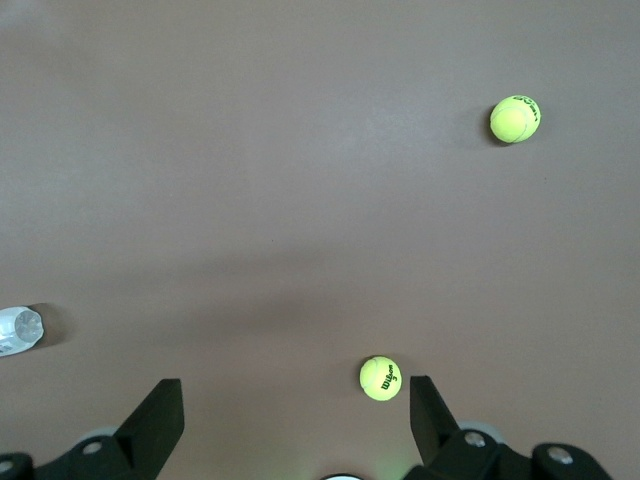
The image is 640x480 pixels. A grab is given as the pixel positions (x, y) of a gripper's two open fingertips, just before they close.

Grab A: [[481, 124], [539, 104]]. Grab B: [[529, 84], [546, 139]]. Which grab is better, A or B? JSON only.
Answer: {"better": "A", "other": "slips"}

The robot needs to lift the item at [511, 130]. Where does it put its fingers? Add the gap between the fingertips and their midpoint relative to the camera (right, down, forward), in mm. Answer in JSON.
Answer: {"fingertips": [[504, 92], [518, 148]], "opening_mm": 85, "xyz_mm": [280, -179, 569]}

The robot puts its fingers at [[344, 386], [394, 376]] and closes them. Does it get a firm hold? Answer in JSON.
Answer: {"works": false, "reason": "finger_hits_object"}

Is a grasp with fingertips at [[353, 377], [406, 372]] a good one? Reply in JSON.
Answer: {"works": true}

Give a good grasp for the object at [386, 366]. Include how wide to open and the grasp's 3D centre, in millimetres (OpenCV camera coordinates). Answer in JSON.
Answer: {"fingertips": [[354, 380], [405, 370]], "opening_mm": 86, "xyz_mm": [96, 223, 642]}

